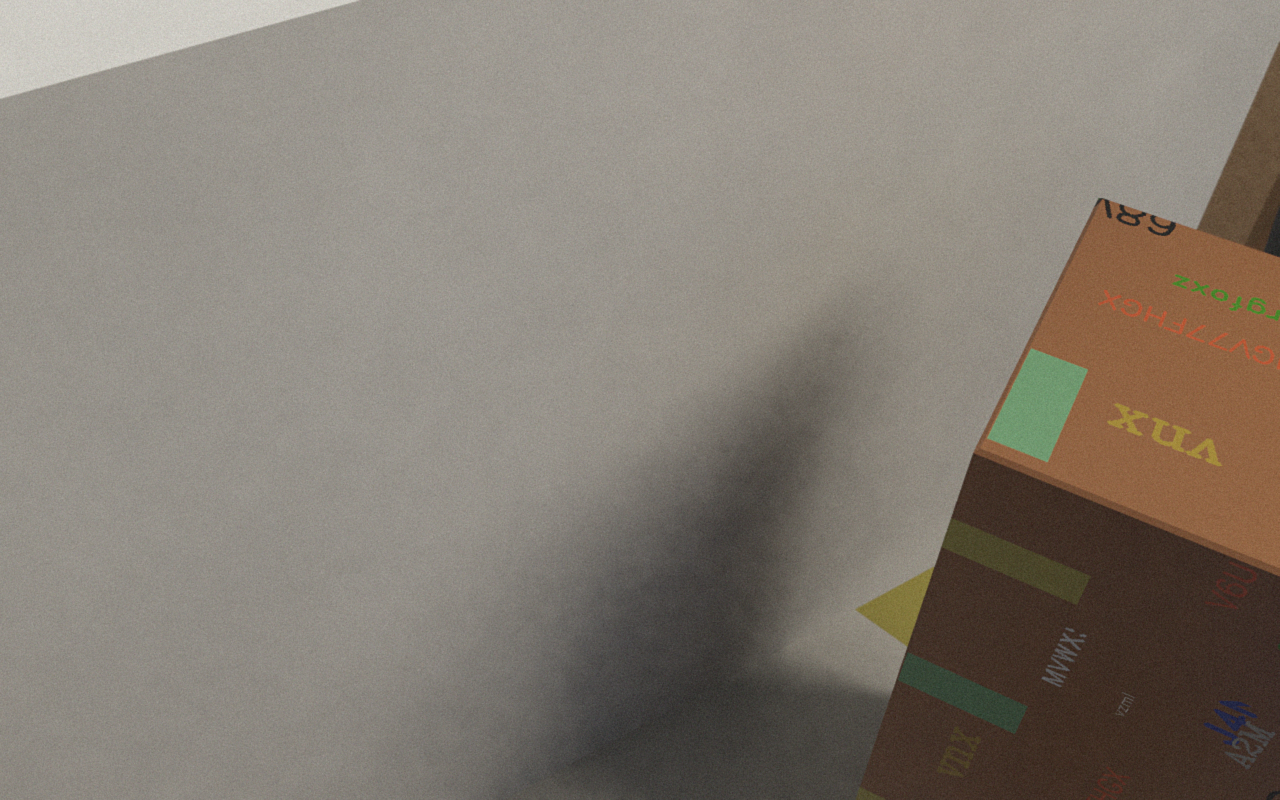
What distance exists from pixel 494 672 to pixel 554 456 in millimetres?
72

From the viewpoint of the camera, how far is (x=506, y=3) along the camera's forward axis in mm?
207

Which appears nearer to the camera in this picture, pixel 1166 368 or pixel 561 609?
pixel 1166 368

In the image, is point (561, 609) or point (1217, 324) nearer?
point (1217, 324)

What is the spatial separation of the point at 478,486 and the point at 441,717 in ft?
0.264

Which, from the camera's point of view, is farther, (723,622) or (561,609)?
(723,622)

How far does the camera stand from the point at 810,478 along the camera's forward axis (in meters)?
0.359

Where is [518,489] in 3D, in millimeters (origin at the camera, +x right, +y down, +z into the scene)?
(-25, 19, 290)

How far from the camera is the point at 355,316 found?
0.760ft

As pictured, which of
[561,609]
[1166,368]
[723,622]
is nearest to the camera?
[1166,368]

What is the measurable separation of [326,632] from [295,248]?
10.1 cm

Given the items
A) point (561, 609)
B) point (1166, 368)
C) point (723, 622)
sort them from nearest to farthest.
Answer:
point (1166, 368)
point (561, 609)
point (723, 622)

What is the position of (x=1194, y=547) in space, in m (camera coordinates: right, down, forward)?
(0.086, 0.023, 0.215)

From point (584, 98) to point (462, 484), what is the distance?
8.7 cm

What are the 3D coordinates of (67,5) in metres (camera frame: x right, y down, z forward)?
(-0.078, -0.054, 0.188)

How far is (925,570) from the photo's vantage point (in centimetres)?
44.3

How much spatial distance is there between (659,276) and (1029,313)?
13.8cm

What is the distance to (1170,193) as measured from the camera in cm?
36.5

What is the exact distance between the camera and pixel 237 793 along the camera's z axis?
0.307 metres

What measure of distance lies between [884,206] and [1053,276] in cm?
8.4

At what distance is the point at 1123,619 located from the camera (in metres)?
0.233

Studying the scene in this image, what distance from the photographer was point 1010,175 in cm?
31.6

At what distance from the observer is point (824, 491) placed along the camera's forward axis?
0.368 metres
